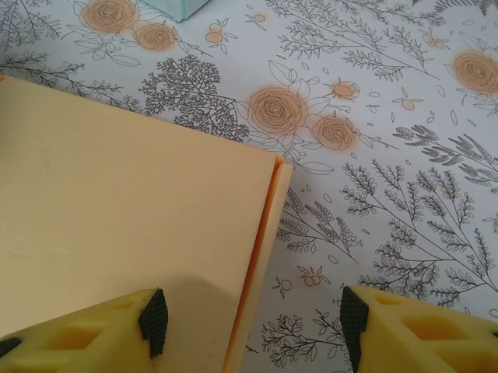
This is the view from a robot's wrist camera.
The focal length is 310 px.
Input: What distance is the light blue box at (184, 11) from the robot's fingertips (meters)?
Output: 0.214 m.
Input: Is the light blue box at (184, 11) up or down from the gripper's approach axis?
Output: Up.
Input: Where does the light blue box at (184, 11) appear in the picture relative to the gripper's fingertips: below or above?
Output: Above.
